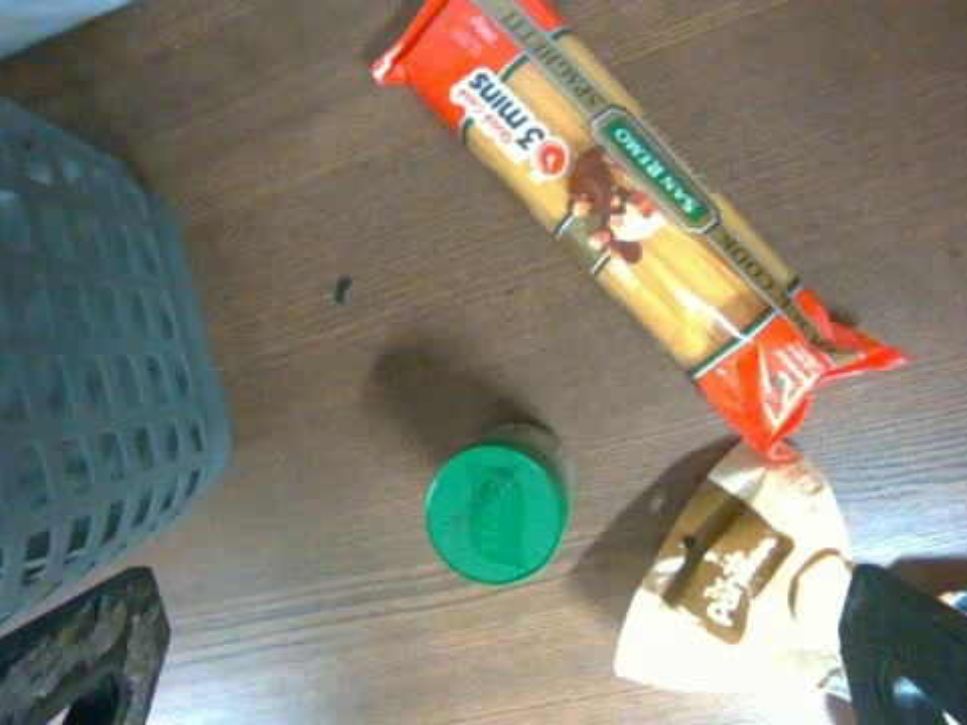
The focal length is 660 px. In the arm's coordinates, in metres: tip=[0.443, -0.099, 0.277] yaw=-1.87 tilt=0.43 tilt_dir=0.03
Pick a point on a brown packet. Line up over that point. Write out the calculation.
Brown packet: at (730, 625)
Spot straight below the gripper: (582, 411)
Error right in the image ≈ 0.078 m
Error up in the image ≈ -0.105 m
Image right, in the arm's axes = (cos(yaw), sin(yaw)) = (cos(-1.87), sin(-1.87)) = (-0.295, -0.956)
Image up, in the arm's axes = (-sin(yaw), cos(yaw)) = (0.956, -0.295)
Move = error right × image right + error up × image up = 0.078 × (-0.295, -0.956) + (-0.105) × (0.956, -0.295) = (-0.123, -0.044) m
Goal = tip + move = (0.443, -0.099) + (-0.123, -0.044) = (0.320, -0.143) m
Distance to move = √((-0.123)² + (-0.044)²) = 0.131 m
Lined up already (within 0.02 m)? 0.131 ≥ 0.02, so no
